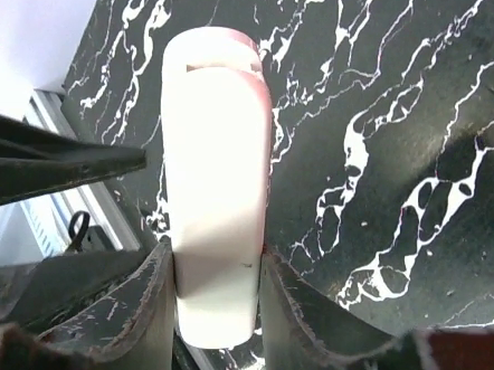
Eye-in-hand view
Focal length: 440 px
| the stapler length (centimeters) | 10.3 |
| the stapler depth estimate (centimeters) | 11.9 |
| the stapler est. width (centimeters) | 2.8 |
